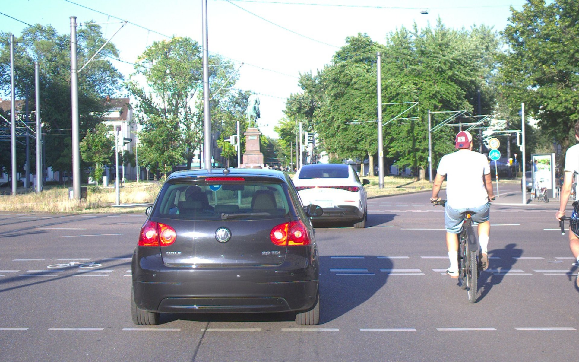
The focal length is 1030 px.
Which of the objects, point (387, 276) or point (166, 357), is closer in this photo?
point (166, 357)

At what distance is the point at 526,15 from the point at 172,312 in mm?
56026

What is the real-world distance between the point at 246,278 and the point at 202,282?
1.31 feet

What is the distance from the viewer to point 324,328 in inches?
362

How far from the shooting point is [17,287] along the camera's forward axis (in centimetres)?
1248

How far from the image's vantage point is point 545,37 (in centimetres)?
6102

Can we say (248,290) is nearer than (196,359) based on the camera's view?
No

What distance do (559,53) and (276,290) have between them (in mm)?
48956

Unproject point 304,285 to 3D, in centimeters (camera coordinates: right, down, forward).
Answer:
(14, 91, 880)

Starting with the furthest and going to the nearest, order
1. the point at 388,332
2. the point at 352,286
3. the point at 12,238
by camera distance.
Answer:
1. the point at 12,238
2. the point at 352,286
3. the point at 388,332

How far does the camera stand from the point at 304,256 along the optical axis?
28.9 feet

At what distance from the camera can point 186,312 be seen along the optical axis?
8660mm

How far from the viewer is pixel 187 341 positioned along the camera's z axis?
874 cm

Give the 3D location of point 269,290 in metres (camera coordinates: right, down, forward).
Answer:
(-0.16, 0.95, 8.73)

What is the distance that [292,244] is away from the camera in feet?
29.7

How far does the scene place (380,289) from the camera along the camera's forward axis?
485 inches

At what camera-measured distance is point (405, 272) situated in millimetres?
14041

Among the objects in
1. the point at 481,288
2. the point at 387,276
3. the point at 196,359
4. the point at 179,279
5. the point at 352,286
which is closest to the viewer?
the point at 196,359

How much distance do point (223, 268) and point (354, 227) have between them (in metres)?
14.9

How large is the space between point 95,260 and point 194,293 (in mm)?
7645

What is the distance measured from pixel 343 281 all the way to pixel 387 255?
3427mm

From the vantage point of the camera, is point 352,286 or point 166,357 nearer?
point 166,357

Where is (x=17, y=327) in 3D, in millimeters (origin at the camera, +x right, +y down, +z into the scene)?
(-2469, 1363, 9427)
